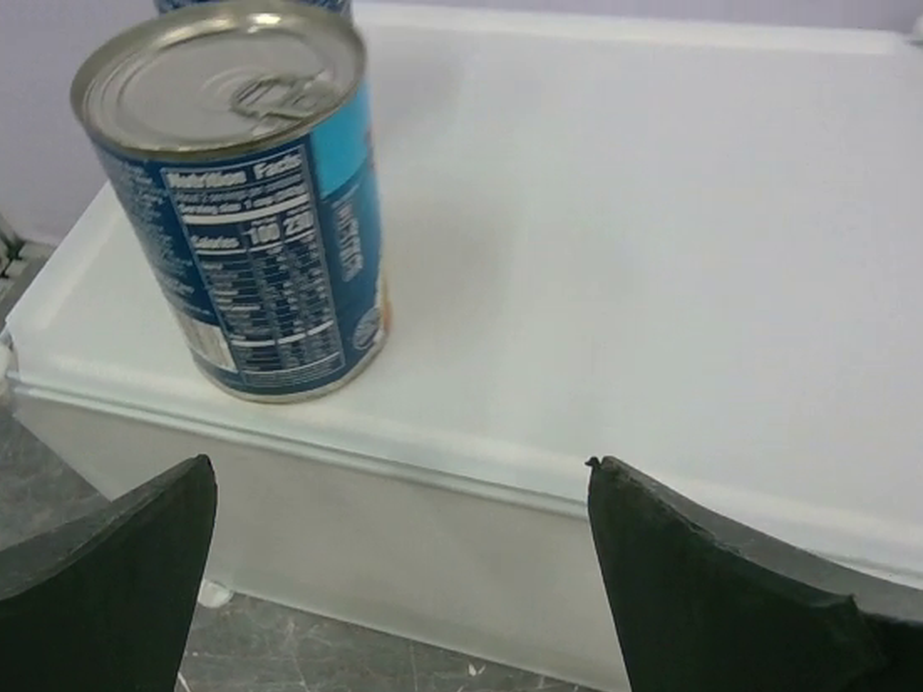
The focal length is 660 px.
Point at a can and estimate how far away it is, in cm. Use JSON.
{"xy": [223, 113], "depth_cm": 17.9}
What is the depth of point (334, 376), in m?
0.248
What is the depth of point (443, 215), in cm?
30.2
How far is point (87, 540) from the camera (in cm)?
9.6
